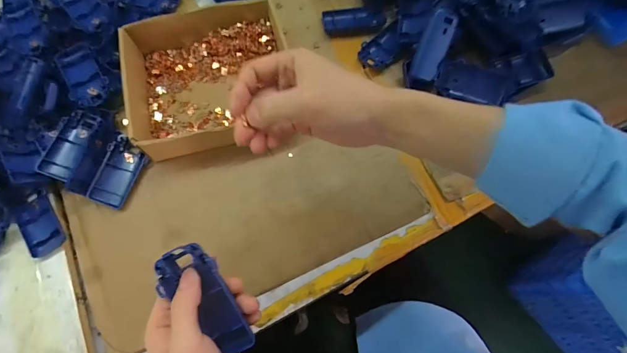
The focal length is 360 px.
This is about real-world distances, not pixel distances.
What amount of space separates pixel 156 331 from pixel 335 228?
0.257 metres

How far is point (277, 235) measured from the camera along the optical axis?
46.1 centimetres

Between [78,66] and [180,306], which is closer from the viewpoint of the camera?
[180,306]

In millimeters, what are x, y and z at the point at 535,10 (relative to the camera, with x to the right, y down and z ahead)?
(278, -208, 461)

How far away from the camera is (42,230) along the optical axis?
450 mm

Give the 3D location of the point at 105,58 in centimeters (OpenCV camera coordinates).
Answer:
(-29.6, -16.8, 50.9)

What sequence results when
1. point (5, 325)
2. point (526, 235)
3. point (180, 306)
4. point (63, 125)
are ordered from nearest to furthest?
point (180, 306) < point (5, 325) < point (63, 125) < point (526, 235)

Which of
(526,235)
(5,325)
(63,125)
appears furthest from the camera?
(526,235)

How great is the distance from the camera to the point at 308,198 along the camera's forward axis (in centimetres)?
47.3

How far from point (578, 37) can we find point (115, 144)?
2.130 feet

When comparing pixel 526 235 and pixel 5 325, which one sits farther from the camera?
pixel 526 235

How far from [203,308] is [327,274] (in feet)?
0.670

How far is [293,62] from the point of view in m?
0.286

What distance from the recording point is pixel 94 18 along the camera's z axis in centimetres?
51.2

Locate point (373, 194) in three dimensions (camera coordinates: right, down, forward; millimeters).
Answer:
(78, 23, 474)

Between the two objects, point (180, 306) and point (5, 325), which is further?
point (5, 325)

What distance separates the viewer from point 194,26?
51.8 centimetres

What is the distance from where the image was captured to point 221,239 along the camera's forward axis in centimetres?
45.9

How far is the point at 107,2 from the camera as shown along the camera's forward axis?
0.519 metres

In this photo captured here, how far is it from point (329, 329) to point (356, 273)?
0.948m

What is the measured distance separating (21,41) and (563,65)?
79.0 cm

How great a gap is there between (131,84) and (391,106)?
13.85 inches

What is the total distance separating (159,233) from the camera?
46.9cm
